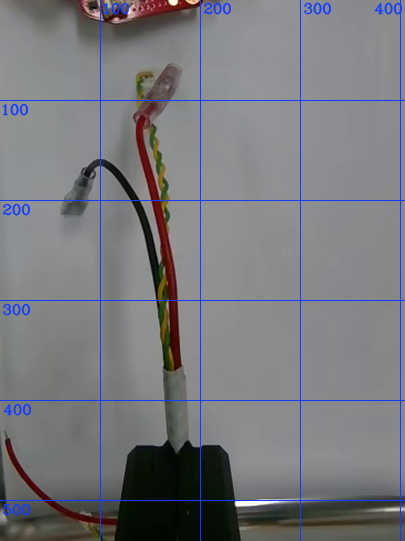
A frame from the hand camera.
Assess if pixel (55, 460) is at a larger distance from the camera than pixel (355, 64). yes
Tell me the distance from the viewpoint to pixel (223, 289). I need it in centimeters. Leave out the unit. 17.4
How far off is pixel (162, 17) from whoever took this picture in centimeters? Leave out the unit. 14.3
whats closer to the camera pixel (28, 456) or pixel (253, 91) pixel (253, 91)
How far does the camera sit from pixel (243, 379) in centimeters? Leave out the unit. 18.6
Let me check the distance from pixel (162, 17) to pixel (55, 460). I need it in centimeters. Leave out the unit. 18.1
